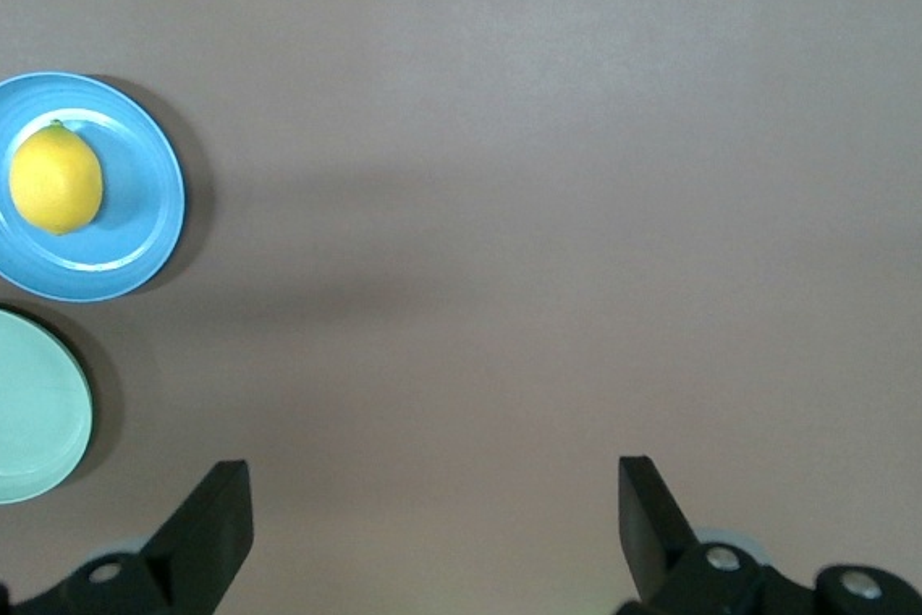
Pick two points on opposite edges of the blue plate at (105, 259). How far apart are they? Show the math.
Real size ≈ 19.7 cm
Edge pixels: (71, 75), (71, 300)
Apparent size = 300 - 75 = 225 px
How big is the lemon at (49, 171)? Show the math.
Real size ≈ 7.7 cm
Edge pixels: (28, 139), (84, 224)
Apparent size = √((84 - 28)² + (224 - 139)²) = 102 px
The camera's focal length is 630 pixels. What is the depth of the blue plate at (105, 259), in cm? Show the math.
Distance from the camera = focal length · real size / apparent size = 630 · 19.7 / 225 = 55.2 cm
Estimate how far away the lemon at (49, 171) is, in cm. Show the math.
Distance from the camera = focal length · real size / apparent size = 630 · 7.7 / 102 = 47.6 cm
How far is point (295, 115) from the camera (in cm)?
54.7
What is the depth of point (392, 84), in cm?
54.3
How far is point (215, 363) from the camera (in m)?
0.593
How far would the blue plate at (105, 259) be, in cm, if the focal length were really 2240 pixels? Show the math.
Distance from the camera = focal length · real size / apparent size = 2240 · 19.7 / 225 = 196.1 cm
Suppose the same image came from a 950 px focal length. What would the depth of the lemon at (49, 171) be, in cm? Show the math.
Distance from the camera = focal length · real size / apparent size = 950 · 7.7 / 102 = 71.7 cm
